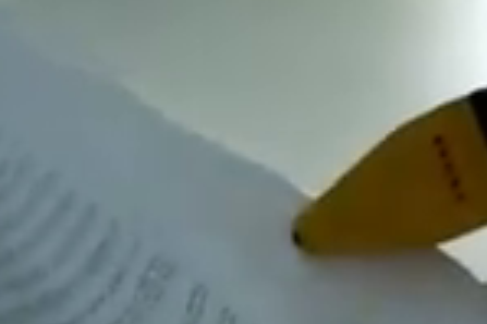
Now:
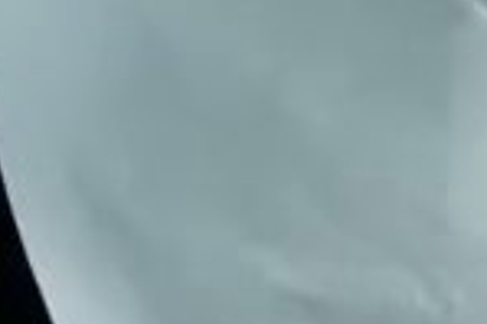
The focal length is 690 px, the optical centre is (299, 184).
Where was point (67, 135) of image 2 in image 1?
out of view
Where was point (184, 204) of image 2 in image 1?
out of view
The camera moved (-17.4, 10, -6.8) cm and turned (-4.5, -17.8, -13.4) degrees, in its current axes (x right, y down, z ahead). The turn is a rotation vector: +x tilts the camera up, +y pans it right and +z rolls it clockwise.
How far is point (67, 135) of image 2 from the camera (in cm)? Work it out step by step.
Same point in image 1: out of view, so can't triangulate
Depth: about 19.1 cm
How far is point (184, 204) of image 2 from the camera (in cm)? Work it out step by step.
Same point in image 1: out of view, so can't triangulate
Depth: about 17.6 cm
